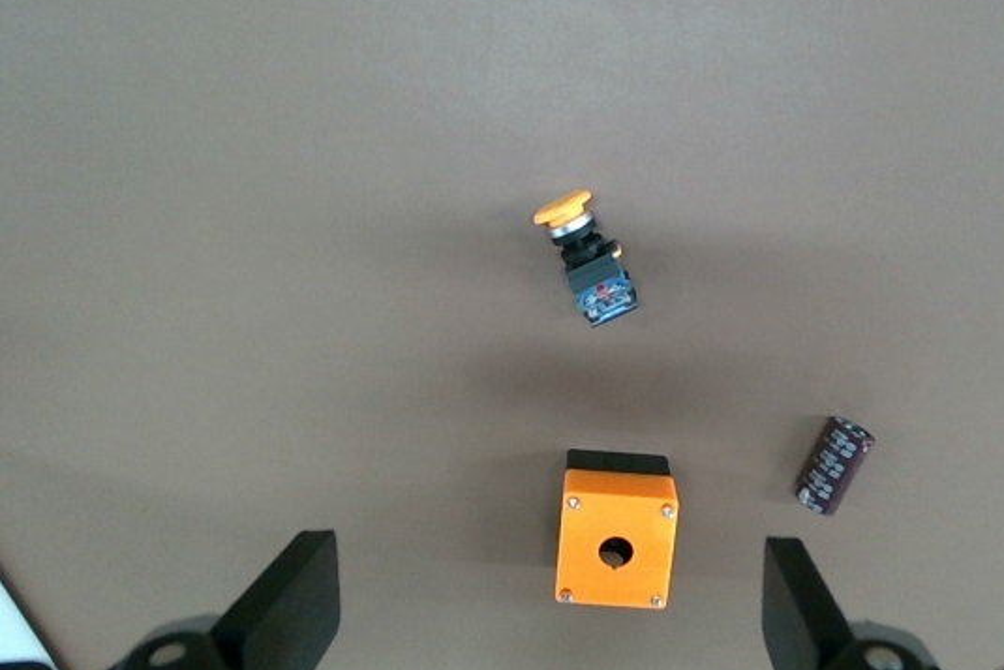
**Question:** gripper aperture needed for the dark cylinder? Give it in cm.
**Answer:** Roughly 3.3cm.

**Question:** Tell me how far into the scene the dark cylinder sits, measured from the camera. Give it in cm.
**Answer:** Its depth is about 48.6cm.

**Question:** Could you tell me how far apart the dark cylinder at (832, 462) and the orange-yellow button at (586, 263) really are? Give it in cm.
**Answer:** About 21.4cm apart.

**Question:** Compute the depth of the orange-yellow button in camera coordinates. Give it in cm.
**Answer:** About 44.9cm from the camera.

